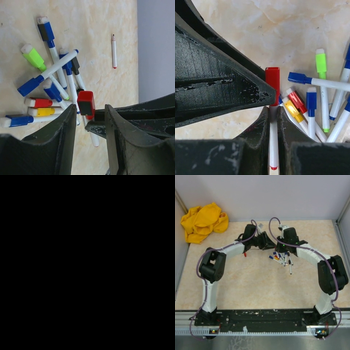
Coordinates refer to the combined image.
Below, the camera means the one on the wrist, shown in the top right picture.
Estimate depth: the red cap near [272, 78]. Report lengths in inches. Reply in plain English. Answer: Measured from the camera, the red cap near [272, 78] is 5.2 inches away.
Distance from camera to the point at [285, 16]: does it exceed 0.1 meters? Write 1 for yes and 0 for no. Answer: 1
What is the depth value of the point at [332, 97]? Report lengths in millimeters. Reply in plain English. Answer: From the lens, the point at [332, 97] is about 209 millimeters away.
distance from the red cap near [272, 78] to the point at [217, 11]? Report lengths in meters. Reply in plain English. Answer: The red cap near [272, 78] and the point at [217, 11] sit about 0.205 meters from each other.
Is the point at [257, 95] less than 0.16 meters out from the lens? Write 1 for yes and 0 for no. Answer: 1
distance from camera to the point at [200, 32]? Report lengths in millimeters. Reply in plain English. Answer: Measured from the camera, the point at [200, 32] is 129 millimeters away.
